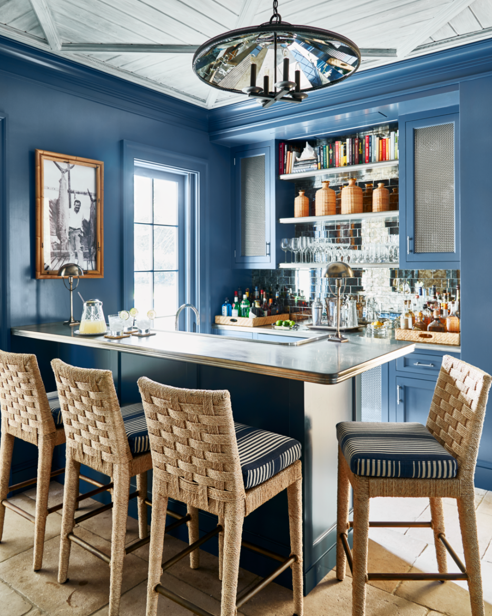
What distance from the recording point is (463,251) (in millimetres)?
3258

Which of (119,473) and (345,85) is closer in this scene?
(119,473)

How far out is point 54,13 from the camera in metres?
2.81

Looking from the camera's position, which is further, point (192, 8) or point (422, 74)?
point (422, 74)

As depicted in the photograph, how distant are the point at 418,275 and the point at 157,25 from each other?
8.80 feet

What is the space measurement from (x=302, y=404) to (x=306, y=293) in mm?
2774

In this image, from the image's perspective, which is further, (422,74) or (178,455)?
(422,74)

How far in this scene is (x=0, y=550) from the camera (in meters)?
2.47

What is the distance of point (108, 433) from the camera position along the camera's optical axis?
1.98m

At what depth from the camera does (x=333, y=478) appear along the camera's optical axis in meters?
2.34

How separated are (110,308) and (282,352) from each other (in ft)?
6.37

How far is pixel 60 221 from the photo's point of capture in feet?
11.2

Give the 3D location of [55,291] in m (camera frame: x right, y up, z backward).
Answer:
(-1.33, 0.12, -3.40)

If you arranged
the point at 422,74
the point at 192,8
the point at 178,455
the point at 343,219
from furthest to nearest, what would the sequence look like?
the point at 343,219
the point at 422,74
the point at 192,8
the point at 178,455

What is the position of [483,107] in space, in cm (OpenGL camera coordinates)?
(153, 129, -314)

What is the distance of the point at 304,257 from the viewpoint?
4555 mm

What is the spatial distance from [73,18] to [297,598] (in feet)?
10.6

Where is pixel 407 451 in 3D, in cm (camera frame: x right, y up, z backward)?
(60, -53, -181)

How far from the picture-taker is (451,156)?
346cm

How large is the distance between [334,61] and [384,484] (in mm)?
1622

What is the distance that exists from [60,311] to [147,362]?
3.58 ft

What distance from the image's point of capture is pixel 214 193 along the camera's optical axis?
4.67 m

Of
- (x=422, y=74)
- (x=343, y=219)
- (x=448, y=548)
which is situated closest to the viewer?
(x=448, y=548)
